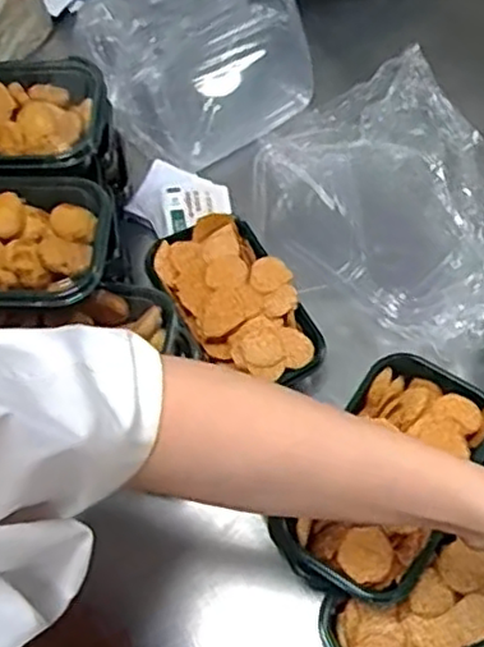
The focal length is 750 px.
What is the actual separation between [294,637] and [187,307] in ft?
0.986

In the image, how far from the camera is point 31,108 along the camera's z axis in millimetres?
642

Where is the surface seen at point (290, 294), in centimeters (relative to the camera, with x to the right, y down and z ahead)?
(4.7, -2.7, 70.5)

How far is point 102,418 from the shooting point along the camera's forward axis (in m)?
0.336

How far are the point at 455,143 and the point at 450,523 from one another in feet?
1.721

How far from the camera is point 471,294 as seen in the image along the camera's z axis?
28.33 inches

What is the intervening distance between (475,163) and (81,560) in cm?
62.1

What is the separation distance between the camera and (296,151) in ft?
2.739

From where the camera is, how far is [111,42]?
806mm

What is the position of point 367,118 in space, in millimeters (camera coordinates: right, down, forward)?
(143, -233, 836)

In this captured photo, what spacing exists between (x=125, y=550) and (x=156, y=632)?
80 mm

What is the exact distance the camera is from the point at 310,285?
74.8 centimetres

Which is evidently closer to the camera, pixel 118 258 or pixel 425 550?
pixel 425 550

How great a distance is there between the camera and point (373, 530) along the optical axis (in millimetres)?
549

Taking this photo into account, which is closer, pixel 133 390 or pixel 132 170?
pixel 133 390

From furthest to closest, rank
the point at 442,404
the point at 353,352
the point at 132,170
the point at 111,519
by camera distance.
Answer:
the point at 132,170, the point at 353,352, the point at 111,519, the point at 442,404

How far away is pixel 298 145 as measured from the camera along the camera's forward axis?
33.07 inches

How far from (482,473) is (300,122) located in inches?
22.29

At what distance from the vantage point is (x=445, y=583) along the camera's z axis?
559 millimetres

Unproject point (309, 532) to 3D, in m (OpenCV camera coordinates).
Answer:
(0.051, 0.156, 0.558)

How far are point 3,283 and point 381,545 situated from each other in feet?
1.107

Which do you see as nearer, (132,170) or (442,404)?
(442,404)

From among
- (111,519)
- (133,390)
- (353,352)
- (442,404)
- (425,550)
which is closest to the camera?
(133,390)
